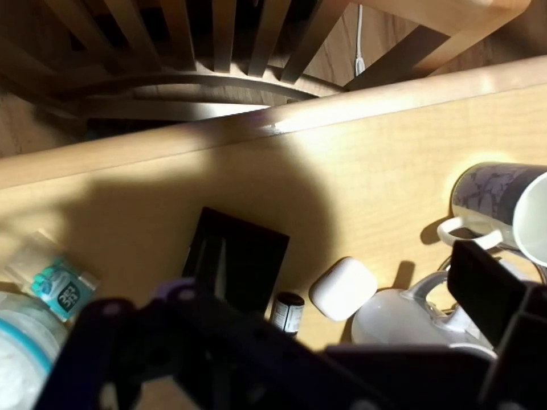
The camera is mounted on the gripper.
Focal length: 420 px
<question>How far off is the bench at (380, 188) from point (307, 316)?
A. 146 mm
B. 59 mm
C. 93 mm
D. 228 mm</question>
<answer>A</answer>
<question>What's the camera's distance to the bench at (380, 188)?
A. 408 mm
B. 880 mm</question>
<answer>A</answer>
<question>What's the camera depth reading for point (307, 316)?
A. 274 mm
B. 640 mm
C. 419 mm</question>
<answer>C</answer>
<question>How far does point (514, 144) lie from the point of view of this shot?
A. 1051 mm
B. 266 mm
C. 421 mm
D. 665 mm</question>
<answer>C</answer>
<question>Distance from camera to point (253, 134): does it exceed 250 mm?
A. No
B. Yes</question>
<answer>B</answer>
<question>What depth does the camera see the black wallet at (249, 250) at?
A. 257 mm
B. 374 mm
C. 176 mm</question>
<answer>B</answer>
<question>Given 60 mm, is point (441, 348) nearer the camera than that?
A. Yes
B. No</question>
<answer>B</answer>
<question>What depth would a depth sensor at the camera report for point (12, 118)?
A. 2176 mm
B. 515 mm
C. 1059 mm
D. 251 mm</question>
<answer>C</answer>
